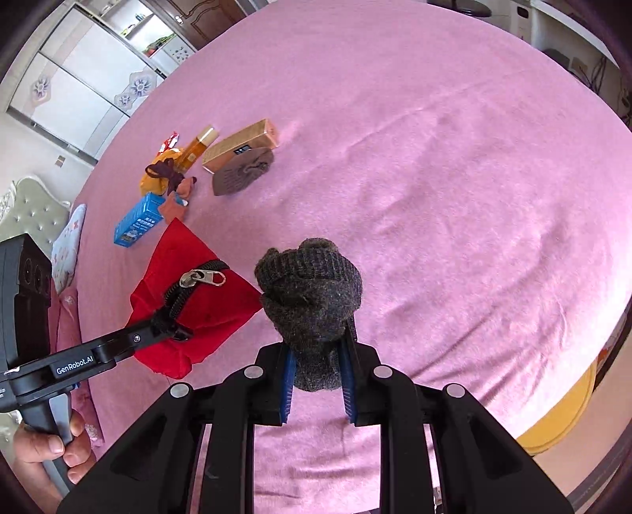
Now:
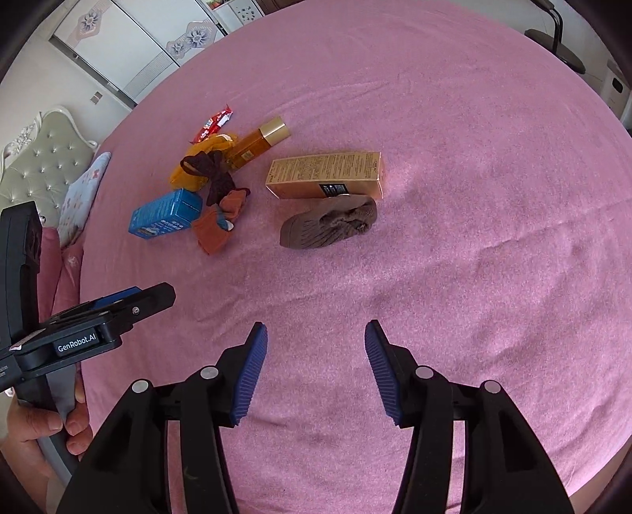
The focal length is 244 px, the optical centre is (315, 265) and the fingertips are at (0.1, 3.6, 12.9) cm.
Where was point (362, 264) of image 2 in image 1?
[268, 187]
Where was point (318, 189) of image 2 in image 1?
[233, 154]
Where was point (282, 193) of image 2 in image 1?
[214, 168]
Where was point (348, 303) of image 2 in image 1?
[264, 213]
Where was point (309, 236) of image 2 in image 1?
[231, 182]
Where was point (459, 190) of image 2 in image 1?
[329, 121]
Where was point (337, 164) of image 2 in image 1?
[241, 135]
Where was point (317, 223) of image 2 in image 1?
[235, 173]
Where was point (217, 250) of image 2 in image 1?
[178, 221]
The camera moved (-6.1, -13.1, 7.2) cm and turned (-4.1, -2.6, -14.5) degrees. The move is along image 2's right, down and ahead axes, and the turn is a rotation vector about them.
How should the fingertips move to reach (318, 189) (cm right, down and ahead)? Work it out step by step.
Match in image 1: (233, 154)
Lens distortion: too large to triangulate
Depth ≈ 24.1 cm
Right of the camera ≈ 0.3 cm
Down from the camera ≈ -7.8 cm
From the fingertips = (right, down, depth) - fingertips = (0.3, -7.8, 24.1) - (0.1, 3.6, 12.9) = (0.2, -11.4, 11.2) cm
Would closing now pinch that exact spot? no
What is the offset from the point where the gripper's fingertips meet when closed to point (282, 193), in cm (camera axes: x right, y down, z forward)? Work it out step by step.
Match in image 1: (214, 168)
Lens distortion: too large to triangulate
Depth ≈ 26.4 cm
Right of the camera ≈ -3.7 cm
Down from the camera ≈ -8.1 cm
From the fingertips = (right, down, depth) - fingertips = (-3.7, -8.1, 26.4) - (0.1, 3.6, 12.9) = (-3.8, -11.7, 13.5) cm
Would closing now pinch that exact spot? no
